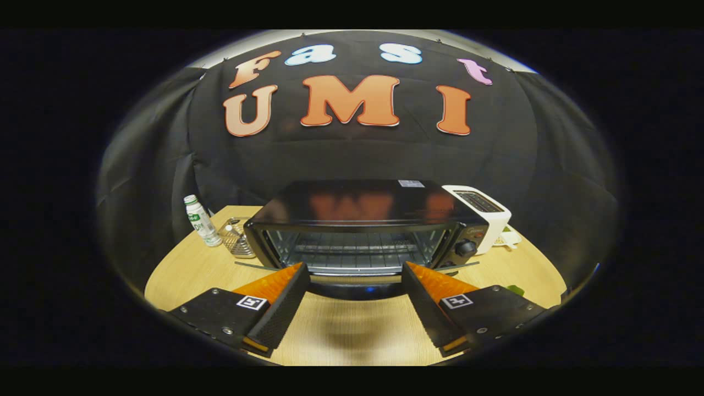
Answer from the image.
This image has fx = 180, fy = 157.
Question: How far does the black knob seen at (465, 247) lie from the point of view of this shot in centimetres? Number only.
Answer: 22.6

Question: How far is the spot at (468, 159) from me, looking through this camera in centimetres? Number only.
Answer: 61.2

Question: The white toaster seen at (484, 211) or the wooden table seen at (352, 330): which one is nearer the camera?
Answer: wooden table

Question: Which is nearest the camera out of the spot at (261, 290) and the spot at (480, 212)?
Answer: spot at (261, 290)

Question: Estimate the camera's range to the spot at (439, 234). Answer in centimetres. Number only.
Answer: 25.4

